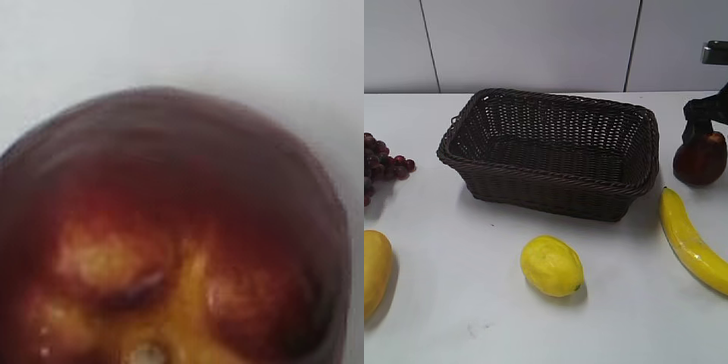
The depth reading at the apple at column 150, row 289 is 10.7 cm.
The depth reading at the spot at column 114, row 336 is 10.8 cm.
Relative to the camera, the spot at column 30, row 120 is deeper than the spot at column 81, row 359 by 6.7 cm.
